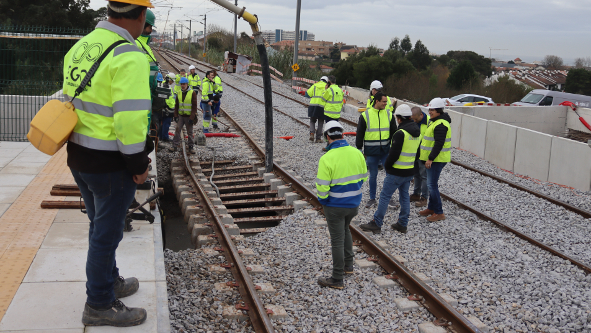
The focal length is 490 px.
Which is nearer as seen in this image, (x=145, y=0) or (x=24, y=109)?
(x=145, y=0)

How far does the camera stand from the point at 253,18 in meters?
10.0

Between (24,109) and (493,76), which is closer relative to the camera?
(24,109)

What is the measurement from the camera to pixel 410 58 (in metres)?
69.2

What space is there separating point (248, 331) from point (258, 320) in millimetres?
158

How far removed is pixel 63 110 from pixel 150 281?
6.63 ft

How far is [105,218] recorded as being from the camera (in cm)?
332

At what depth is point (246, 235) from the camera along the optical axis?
27.9 ft

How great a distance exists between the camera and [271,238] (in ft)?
24.6

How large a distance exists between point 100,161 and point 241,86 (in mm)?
28350

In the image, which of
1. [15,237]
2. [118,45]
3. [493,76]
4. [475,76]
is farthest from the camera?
[493,76]

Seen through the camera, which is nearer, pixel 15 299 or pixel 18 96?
pixel 15 299

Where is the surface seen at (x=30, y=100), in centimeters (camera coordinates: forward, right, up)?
(1108, -603, 151)

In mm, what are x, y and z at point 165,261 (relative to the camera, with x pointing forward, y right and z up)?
(6203, -1655, -1201)

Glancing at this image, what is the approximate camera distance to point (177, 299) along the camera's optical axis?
5.30m

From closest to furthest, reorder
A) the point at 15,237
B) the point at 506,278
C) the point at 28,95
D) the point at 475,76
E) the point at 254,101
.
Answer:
the point at 15,237 → the point at 506,278 → the point at 28,95 → the point at 254,101 → the point at 475,76

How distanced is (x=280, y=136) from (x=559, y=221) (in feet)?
28.6

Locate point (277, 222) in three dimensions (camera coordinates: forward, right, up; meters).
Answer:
(8.82, -0.33, -1.00)

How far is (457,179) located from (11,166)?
8.99 m

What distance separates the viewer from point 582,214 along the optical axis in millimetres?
8875

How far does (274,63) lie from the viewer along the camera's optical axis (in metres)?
41.6

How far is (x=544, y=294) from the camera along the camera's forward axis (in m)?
5.82

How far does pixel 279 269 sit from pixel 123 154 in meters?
3.68
